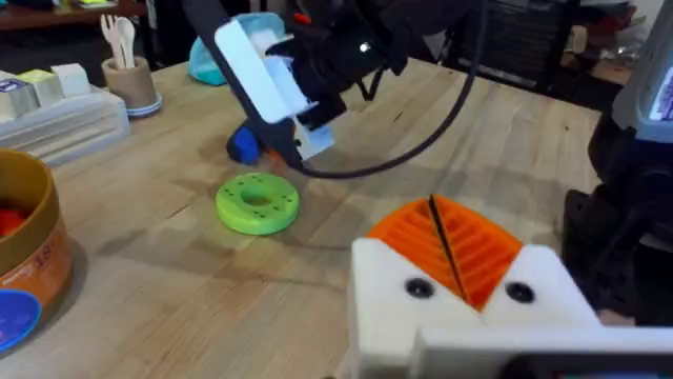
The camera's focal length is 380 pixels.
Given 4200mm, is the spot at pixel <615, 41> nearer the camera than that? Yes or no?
yes
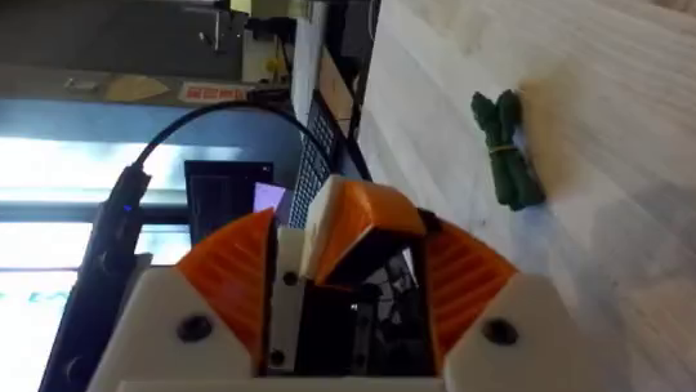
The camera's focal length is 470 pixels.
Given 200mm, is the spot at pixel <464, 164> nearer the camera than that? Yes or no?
no
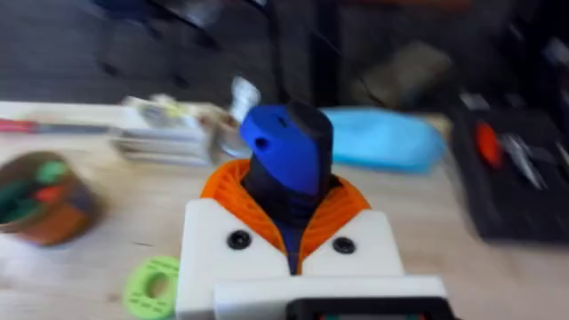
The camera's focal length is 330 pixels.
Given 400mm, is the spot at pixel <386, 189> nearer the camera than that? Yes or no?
no
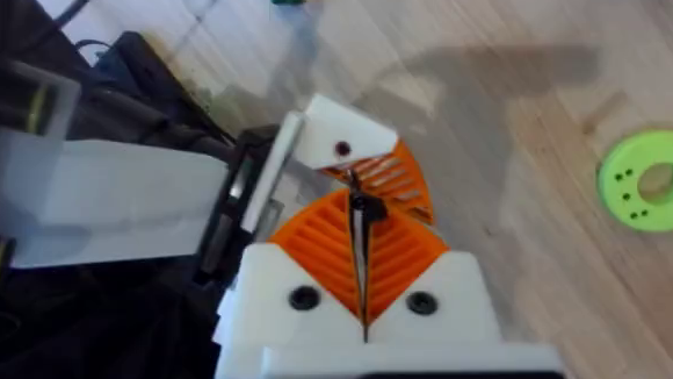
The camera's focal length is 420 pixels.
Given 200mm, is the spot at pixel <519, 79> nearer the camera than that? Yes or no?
no
